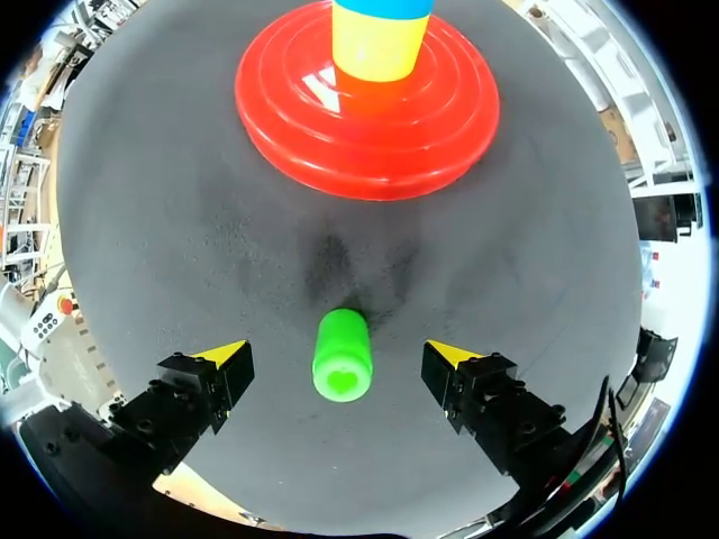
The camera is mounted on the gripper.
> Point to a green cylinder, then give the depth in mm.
(x=342, y=355), 81 millimeters
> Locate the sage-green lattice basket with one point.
Not in frame
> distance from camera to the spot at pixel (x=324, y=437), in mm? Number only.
138
